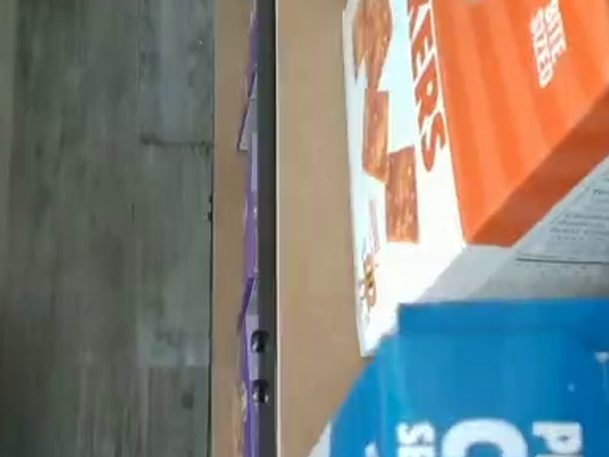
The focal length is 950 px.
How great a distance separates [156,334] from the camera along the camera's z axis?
105.6 centimetres

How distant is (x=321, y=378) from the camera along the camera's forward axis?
0.334 metres

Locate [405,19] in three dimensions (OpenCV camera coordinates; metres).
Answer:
(0.028, -0.057, 0.265)

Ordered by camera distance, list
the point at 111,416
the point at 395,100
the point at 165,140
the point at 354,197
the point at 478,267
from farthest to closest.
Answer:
the point at 165,140
the point at 111,416
the point at 354,197
the point at 395,100
the point at 478,267

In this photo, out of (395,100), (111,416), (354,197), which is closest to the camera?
(395,100)

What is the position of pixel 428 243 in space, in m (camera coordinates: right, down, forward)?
(0.032, 0.004, 0.246)

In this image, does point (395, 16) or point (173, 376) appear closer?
point (395, 16)

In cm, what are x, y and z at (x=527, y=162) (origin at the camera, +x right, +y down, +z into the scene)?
(4.2, -1.2, 17.8)

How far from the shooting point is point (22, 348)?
1.032 m

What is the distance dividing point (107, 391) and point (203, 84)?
384 mm

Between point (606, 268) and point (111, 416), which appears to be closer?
point (606, 268)

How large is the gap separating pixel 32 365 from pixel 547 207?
0.912 m

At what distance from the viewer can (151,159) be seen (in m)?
1.125

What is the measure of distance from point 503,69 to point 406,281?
96 millimetres

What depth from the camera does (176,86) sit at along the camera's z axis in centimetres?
116.1

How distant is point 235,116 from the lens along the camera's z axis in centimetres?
108.8

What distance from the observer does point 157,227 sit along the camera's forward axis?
109.8 centimetres

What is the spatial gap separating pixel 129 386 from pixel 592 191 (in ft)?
2.953

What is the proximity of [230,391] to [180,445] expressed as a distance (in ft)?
0.326

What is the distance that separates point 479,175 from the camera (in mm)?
204

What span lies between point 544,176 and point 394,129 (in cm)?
10.4

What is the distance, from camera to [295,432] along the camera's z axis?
32.7 centimetres

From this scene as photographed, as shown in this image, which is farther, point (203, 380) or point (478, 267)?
point (203, 380)
